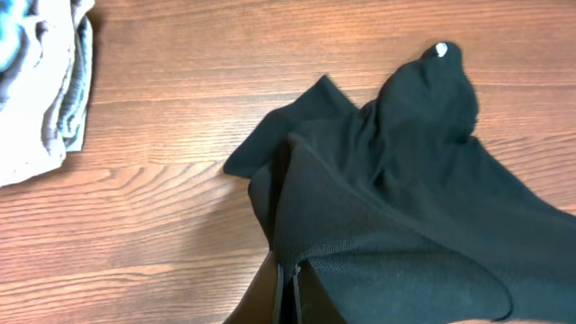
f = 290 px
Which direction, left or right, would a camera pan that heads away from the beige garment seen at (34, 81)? Right
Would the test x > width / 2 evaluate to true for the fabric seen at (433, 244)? Yes
